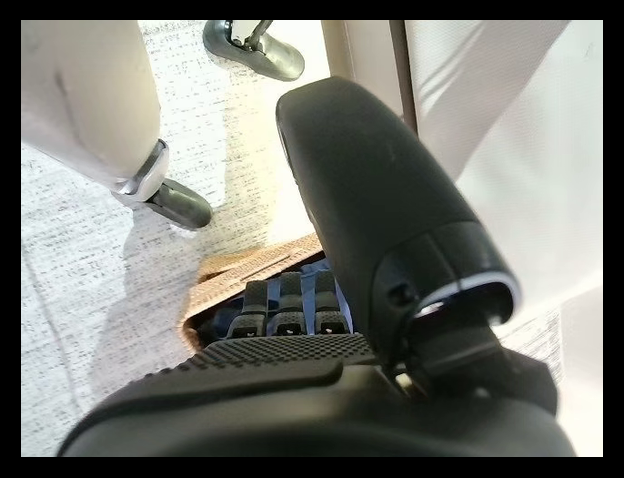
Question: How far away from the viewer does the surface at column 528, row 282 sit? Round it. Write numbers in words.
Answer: forty centimetres

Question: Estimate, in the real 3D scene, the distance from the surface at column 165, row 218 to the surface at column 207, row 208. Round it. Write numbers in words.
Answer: ten centimetres

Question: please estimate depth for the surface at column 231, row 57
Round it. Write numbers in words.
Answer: sixty-two centimetres

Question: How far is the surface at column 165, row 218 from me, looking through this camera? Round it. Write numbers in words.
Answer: sixty-five centimetres

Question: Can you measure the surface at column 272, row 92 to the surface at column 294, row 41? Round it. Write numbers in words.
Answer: twelve centimetres

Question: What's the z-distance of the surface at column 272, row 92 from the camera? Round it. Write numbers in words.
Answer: sixty-eight centimetres

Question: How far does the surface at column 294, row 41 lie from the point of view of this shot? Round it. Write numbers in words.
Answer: sixty-four centimetres

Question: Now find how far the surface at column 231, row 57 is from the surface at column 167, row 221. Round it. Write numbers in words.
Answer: forty centimetres

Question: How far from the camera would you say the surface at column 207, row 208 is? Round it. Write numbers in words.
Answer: sixty-seven centimetres

